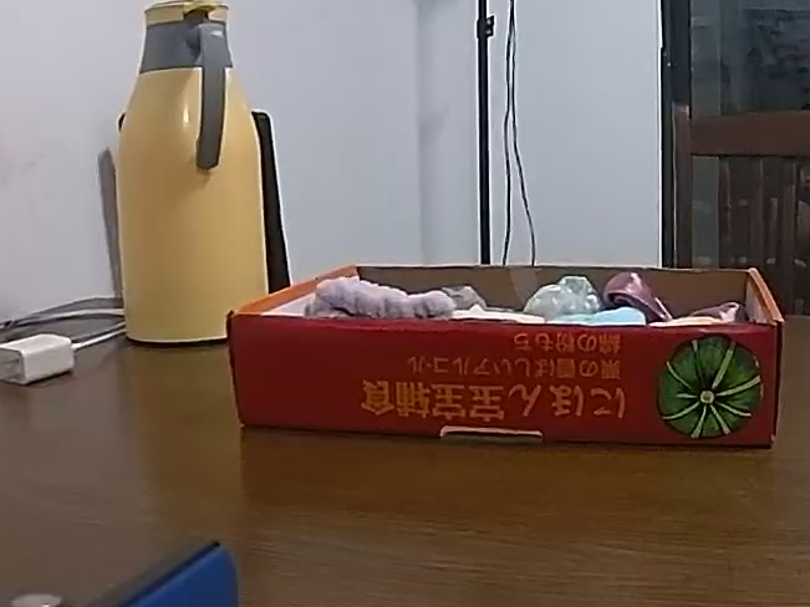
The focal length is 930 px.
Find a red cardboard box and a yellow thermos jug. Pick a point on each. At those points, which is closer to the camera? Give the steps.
Red cardboard box: pixel (707, 379), depth ≈ 50.1 cm
Yellow thermos jug: pixel (188, 149), depth ≈ 75.2 cm
Compare the depths: 50.1 < 75.2
Closer: red cardboard box
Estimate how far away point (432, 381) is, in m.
0.525
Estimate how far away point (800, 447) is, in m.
0.508
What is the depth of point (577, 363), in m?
0.509
